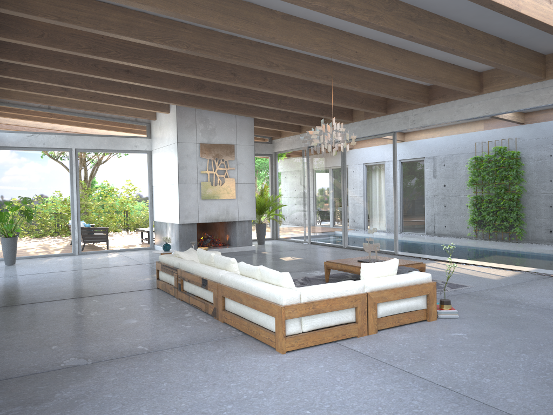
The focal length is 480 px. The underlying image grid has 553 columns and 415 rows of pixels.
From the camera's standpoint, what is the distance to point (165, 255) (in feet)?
23.9

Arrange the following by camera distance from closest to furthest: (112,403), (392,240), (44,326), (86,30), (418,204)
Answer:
(112,403), (44,326), (86,30), (392,240), (418,204)

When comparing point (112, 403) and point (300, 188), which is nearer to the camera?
point (112, 403)

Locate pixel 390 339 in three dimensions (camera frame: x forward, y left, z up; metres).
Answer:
(4.57, -1.09, -1.25)

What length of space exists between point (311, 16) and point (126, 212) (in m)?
8.13

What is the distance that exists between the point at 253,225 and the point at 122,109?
5.10 metres

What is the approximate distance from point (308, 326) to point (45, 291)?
4.85m

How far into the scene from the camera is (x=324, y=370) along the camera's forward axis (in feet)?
12.4

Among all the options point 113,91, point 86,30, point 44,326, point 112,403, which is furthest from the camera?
point 113,91

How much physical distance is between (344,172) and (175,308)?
7.21 metres

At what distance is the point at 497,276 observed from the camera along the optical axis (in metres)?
7.77

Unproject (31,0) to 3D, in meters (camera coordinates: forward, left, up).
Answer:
(5.96, 3.05, 2.58)

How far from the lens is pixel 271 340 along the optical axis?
4352mm

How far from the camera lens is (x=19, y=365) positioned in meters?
4.06

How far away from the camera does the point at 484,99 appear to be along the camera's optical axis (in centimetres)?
851

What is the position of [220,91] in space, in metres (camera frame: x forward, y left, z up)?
(9.82, 1.15, 2.39)

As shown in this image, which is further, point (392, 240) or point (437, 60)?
point (392, 240)

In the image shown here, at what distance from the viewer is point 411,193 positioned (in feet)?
52.0

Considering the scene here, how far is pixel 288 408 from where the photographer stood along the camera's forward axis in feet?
10.3

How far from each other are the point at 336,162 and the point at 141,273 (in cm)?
591

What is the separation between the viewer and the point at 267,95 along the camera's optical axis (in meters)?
10.4

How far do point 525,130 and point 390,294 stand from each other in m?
9.60

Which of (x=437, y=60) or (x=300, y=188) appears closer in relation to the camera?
(x=437, y=60)
